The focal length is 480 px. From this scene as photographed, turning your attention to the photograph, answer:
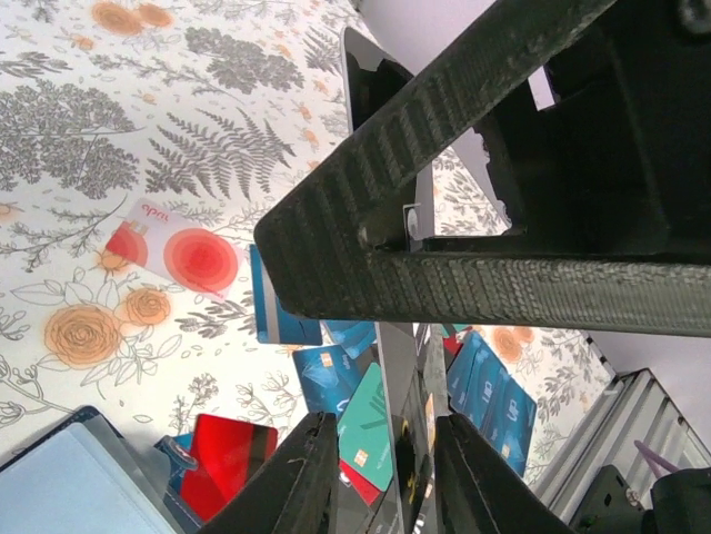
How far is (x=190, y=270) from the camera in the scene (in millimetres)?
349

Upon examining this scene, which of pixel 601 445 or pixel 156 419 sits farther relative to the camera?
pixel 601 445

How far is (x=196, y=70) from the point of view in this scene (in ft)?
1.507

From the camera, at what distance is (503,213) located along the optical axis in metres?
0.617

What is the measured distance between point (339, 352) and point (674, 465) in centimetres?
43.6

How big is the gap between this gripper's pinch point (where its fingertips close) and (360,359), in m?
0.296

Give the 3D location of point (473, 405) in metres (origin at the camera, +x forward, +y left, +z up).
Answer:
(0.423, -0.106, -0.123)

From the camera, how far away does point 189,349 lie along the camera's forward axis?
32.0 centimetres

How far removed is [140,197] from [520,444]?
0.381 m

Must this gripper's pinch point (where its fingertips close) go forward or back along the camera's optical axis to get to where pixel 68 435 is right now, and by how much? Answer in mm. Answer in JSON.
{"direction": "forward", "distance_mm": 155}

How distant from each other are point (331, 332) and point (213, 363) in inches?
3.90

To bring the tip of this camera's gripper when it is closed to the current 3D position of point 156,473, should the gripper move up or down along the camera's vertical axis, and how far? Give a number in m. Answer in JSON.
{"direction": "down", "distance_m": 0.079}

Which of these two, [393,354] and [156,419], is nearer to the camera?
[393,354]

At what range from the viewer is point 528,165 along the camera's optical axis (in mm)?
124

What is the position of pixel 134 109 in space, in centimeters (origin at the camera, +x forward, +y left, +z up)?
(39.8, 17.9, 12.8)

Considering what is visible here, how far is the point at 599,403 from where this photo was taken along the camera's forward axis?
53.5 cm

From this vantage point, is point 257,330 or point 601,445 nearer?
point 257,330

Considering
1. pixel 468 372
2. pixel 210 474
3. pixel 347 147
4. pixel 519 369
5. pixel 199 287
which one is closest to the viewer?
pixel 347 147

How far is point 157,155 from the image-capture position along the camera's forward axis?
0.385 meters

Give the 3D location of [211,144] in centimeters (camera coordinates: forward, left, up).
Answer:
(42.3, 12.4, 10.7)

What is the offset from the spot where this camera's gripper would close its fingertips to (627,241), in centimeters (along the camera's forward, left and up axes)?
(1.5, -5.8, 4.0)

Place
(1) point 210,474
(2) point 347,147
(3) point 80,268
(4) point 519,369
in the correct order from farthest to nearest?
(4) point 519,369, (3) point 80,268, (1) point 210,474, (2) point 347,147

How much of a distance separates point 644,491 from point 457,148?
0.468m

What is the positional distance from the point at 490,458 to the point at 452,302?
0.025m

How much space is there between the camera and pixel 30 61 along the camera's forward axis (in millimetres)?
367

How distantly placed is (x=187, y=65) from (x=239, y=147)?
0.327 feet

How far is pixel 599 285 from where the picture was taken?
6.1cm
